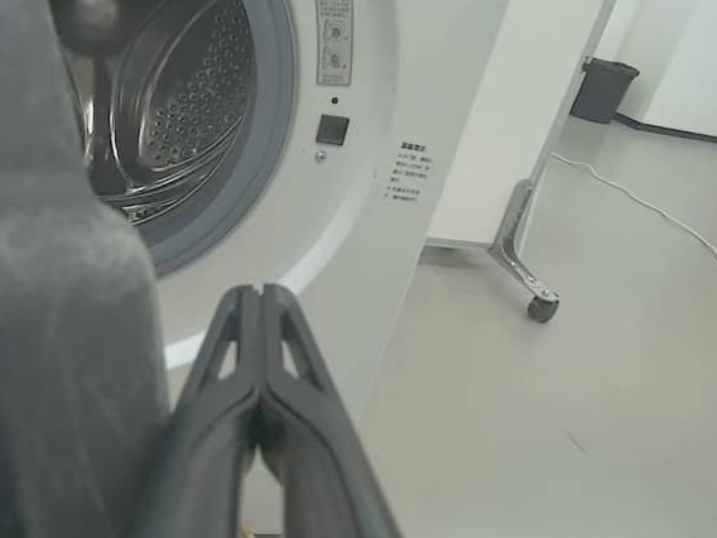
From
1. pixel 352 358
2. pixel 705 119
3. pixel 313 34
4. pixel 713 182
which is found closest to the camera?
pixel 313 34

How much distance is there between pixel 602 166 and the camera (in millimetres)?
2576

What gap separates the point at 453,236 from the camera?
4.416 feet

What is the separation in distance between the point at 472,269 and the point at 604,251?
0.49m

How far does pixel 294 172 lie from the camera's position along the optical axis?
450 mm

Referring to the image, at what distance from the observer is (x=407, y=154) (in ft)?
1.48

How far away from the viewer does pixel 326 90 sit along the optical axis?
0.42m

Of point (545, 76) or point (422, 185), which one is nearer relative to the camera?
point (422, 185)

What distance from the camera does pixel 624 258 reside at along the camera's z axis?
171.4 centimetres

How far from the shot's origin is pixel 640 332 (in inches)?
53.86

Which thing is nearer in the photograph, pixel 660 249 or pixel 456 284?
pixel 456 284

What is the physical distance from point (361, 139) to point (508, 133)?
87.2cm

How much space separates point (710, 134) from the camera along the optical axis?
3655 mm

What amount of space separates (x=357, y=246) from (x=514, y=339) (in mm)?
786

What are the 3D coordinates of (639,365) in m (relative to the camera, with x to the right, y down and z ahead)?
(0.503, 0.173, 1.244)

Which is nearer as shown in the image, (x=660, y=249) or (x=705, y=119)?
(x=660, y=249)

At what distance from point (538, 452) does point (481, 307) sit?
0.38m

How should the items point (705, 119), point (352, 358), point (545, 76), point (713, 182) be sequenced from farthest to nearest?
1. point (705, 119)
2. point (713, 182)
3. point (545, 76)
4. point (352, 358)

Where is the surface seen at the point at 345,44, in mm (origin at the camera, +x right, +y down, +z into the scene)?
(-8, -150, 409)

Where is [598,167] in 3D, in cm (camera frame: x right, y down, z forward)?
(92.3, -40.0, 256.6)

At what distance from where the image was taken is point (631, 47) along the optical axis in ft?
11.73

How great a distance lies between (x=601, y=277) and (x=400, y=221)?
1.21 meters

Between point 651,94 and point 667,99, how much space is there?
9.1 centimetres
